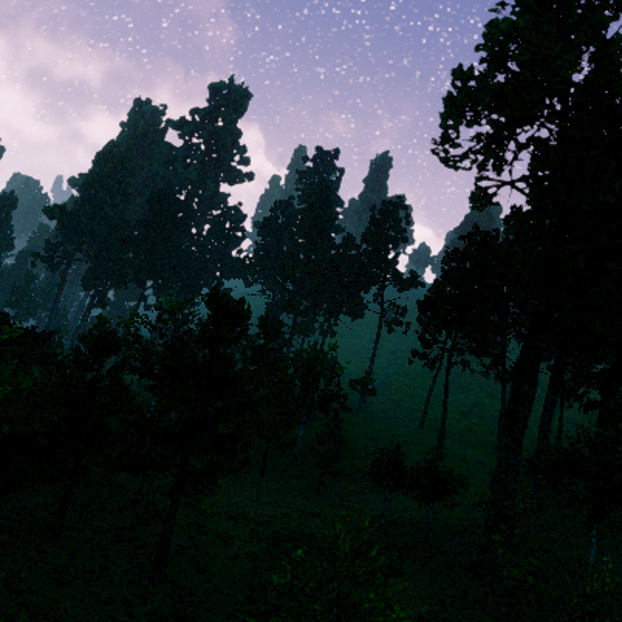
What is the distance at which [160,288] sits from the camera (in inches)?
3210

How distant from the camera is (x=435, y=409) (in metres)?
74.2

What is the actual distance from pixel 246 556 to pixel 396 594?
7.71 metres

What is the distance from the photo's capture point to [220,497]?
37.1 m

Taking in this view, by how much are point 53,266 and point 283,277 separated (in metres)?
38.6

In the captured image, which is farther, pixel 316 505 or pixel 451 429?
pixel 451 429

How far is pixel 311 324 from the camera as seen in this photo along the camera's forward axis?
80942 mm

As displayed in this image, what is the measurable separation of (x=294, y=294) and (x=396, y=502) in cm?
4359

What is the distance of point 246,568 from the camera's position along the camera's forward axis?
24.0 metres

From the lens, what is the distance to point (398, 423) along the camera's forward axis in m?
65.7

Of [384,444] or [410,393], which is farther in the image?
[410,393]

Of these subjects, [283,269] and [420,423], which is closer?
[420,423]

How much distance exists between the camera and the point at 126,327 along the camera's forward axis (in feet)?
165

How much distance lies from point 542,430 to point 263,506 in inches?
1045

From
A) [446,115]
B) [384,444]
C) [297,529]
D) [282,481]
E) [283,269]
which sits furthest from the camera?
[283,269]

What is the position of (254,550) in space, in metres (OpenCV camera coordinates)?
(-2.71, 12.22, 28.50)

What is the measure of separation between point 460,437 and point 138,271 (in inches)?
2074

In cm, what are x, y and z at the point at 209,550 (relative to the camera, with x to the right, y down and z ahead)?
(-479, 1160, 2737)

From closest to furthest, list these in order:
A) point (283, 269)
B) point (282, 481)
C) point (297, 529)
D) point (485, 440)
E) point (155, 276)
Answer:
point (297, 529) → point (282, 481) → point (485, 440) → point (283, 269) → point (155, 276)

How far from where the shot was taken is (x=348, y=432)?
5727 cm

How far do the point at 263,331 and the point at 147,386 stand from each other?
39.3 meters

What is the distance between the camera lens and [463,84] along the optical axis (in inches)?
1357

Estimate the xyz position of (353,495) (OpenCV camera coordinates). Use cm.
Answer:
(389, 1531, 4444)
